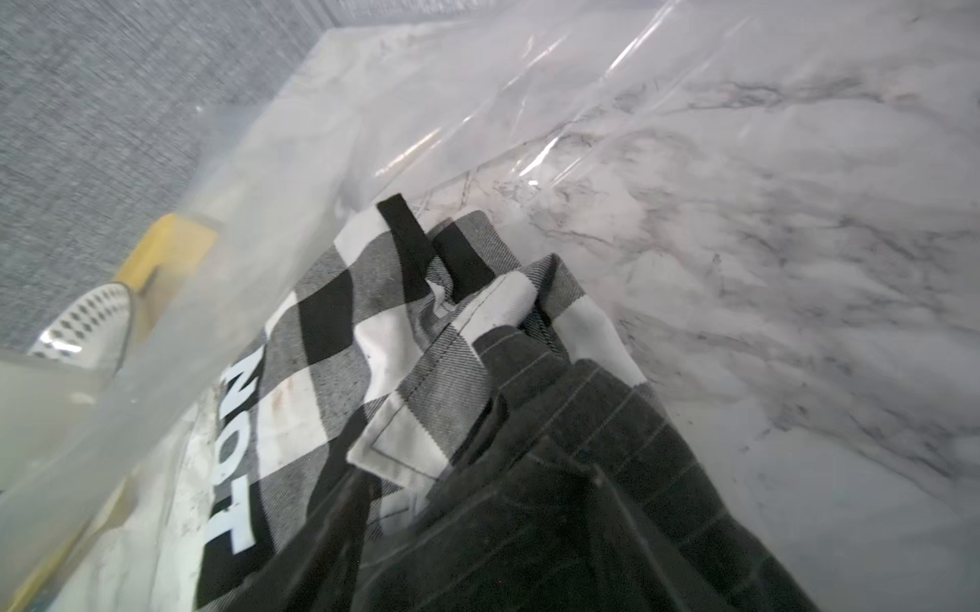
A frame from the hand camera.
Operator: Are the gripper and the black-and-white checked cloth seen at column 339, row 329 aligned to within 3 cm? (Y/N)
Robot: N
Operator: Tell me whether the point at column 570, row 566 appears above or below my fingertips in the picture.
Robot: below
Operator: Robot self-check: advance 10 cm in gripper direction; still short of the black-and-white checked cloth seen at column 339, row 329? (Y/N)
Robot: N
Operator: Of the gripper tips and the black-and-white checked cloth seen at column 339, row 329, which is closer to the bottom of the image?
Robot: the gripper tips
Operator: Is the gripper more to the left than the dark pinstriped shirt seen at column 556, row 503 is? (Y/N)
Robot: Y
